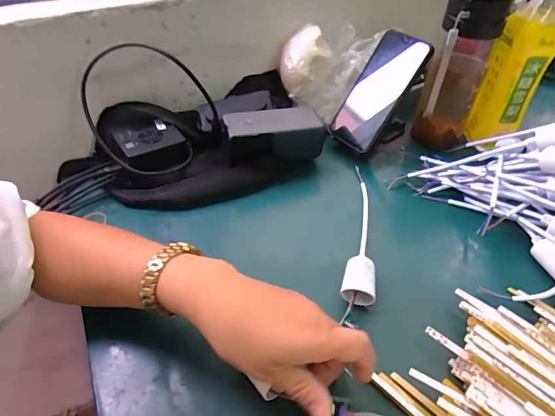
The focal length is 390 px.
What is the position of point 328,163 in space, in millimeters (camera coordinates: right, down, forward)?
(73, -64, 557)

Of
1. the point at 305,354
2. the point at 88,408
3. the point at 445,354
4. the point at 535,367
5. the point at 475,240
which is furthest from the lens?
the point at 88,408

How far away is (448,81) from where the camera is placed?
51.5 cm

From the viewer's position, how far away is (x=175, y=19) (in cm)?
48.3

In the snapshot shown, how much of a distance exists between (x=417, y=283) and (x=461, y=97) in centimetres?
28.0

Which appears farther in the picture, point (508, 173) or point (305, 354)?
point (508, 173)

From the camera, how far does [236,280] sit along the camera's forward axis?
0.956 ft

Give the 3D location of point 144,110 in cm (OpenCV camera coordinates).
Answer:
(-17.4, -12.7, 51.1)

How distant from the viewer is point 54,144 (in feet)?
1.710

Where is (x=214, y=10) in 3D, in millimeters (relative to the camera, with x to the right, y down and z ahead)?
(-80, -252, 496)

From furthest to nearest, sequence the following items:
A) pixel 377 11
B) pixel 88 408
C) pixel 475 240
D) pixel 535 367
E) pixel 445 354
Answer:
pixel 88 408 > pixel 377 11 > pixel 475 240 > pixel 445 354 > pixel 535 367

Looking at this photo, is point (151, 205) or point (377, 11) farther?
point (377, 11)

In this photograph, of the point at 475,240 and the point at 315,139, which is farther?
the point at 315,139

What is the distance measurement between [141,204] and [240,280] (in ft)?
0.775

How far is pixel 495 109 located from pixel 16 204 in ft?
1.845

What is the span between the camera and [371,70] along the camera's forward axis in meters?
0.559

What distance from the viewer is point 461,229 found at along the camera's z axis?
0.455 metres

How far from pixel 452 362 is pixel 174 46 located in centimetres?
47.3

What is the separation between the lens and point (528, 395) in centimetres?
29.3

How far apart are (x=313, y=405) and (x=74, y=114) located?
1.489 ft

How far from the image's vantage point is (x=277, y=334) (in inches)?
10.43

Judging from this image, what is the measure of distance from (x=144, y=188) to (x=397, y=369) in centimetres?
34.7

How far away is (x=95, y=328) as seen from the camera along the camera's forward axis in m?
0.358
